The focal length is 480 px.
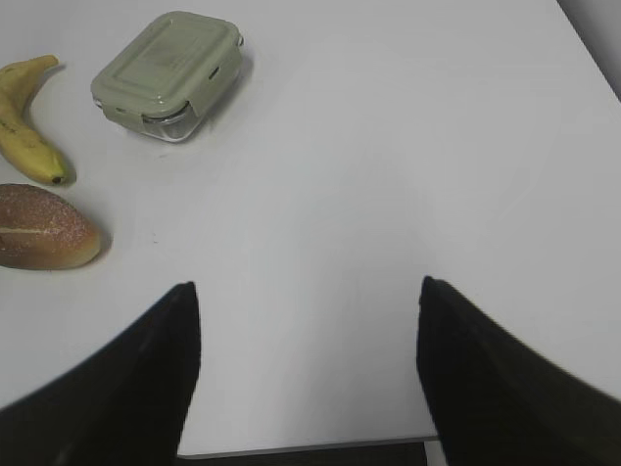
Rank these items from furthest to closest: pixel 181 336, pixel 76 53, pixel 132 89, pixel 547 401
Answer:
pixel 76 53 > pixel 132 89 > pixel 181 336 > pixel 547 401

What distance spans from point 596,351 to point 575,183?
14.0cm

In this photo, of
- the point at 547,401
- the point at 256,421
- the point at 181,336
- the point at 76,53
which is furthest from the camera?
the point at 76,53

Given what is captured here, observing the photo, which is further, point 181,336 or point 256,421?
point 256,421

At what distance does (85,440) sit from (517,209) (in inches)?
14.68

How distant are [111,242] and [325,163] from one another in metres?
0.196

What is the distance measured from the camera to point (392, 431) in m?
0.306

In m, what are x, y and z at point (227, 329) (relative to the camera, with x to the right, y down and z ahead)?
(-0.060, 0.070, 0.353)

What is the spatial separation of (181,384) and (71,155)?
17.03 inches

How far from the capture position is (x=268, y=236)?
0.393m

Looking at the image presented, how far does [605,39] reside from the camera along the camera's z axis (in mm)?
480

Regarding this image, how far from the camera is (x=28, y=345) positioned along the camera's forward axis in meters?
0.365

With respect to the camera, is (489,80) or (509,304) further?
(489,80)

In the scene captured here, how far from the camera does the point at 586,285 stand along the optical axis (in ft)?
1.117

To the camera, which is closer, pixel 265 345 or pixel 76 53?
pixel 265 345

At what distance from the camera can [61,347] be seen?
361mm

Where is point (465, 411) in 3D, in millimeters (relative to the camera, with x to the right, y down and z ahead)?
(29, 34, 93)

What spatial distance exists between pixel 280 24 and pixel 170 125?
21.1 centimetres

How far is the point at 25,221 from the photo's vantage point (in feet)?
1.176

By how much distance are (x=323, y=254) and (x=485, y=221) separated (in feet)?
0.424

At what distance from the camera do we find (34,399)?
0.073 m

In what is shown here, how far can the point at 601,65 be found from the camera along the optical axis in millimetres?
483

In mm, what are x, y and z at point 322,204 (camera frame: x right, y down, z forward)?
(10, -24, 405)
